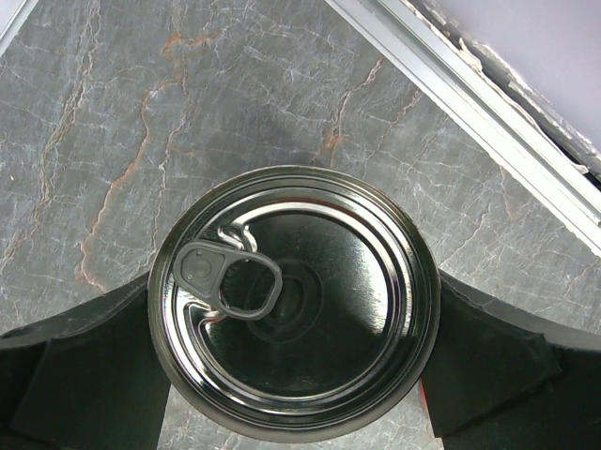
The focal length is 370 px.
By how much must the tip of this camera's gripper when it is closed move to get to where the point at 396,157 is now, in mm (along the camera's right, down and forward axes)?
(57, -56, 58)

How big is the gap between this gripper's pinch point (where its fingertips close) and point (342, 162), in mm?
83

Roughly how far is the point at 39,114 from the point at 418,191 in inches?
8.56

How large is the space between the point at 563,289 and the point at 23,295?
32.9 cm

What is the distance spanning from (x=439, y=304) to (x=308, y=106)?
0.14 meters

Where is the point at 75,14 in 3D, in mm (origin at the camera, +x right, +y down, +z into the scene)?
(-120, -113, 194)

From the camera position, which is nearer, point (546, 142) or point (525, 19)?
point (525, 19)

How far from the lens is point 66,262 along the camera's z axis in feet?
0.71

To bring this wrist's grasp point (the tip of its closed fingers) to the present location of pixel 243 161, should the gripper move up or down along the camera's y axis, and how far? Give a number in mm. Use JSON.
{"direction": "up", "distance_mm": 53}

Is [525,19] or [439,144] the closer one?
[439,144]

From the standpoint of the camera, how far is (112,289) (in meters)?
0.22

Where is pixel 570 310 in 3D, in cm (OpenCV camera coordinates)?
(16.7, 5.2, 22.4)

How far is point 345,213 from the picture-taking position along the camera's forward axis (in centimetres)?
11.0

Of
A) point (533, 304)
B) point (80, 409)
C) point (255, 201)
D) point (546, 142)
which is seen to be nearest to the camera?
point (80, 409)

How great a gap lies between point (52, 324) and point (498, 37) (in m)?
0.28

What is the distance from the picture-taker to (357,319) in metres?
0.11

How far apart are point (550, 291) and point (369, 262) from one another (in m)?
0.17

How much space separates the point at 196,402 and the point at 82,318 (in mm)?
44

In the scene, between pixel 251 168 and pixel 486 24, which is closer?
pixel 251 168

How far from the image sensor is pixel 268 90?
201mm

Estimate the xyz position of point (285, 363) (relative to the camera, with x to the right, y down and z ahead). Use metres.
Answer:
(-0.004, 0.042, 0.112)

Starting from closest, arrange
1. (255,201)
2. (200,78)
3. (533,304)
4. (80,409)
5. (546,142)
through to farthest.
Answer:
(80,409)
(255,201)
(200,78)
(533,304)
(546,142)

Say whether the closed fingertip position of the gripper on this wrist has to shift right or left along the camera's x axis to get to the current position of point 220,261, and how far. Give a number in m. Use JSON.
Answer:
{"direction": "left", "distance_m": 0.022}

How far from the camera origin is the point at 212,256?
0.11 meters

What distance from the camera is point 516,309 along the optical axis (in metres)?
0.09

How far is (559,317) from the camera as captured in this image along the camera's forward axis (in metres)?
0.23

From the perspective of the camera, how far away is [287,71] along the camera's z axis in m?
0.20
